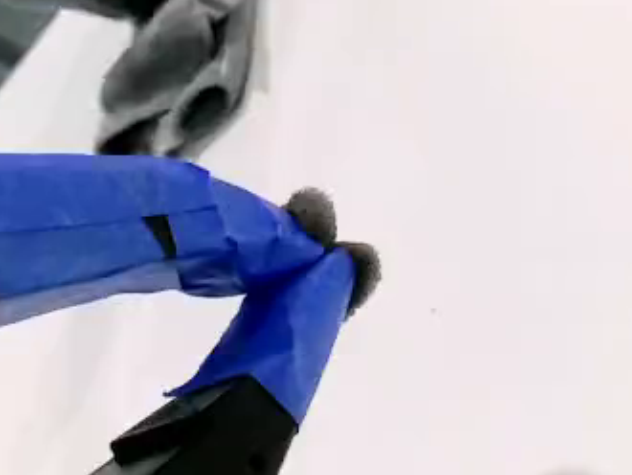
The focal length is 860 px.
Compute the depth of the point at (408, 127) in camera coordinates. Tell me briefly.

273 millimeters.

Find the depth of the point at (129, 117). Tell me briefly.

It's about 452 millimeters away.

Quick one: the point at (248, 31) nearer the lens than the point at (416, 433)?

No.

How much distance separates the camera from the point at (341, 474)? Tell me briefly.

Around 229 millimeters.

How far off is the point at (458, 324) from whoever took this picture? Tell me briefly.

About 218 millimeters from the camera.

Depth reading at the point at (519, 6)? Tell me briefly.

About 255 millimeters.

